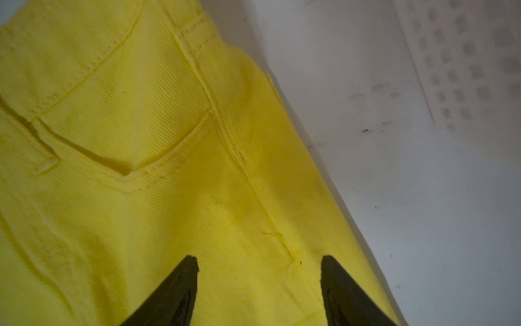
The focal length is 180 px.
**Question:** If the camera pans left, does the yellow cloth near (156, 163) leave the frame earlier or later than whatever is at the centre right now? Format: JSON
**Answer:** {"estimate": "later"}

**Question:** Would a small pan to the left move the white basket near (462, 35) closer to the edge of the picture? Format: JSON
**Answer:** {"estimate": "yes"}

